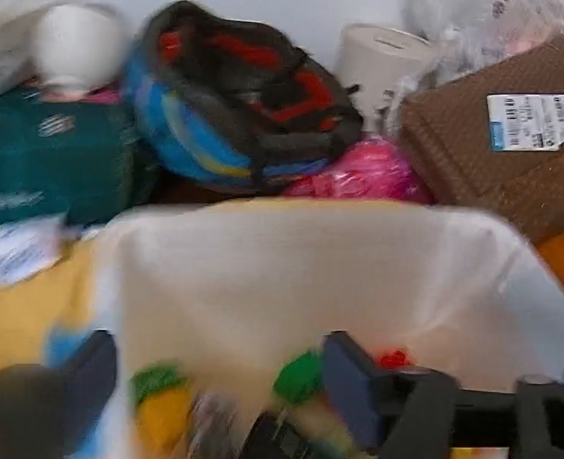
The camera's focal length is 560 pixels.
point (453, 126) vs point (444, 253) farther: point (453, 126)
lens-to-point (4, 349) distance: 34.9 cm
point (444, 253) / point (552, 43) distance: 36.1 cm
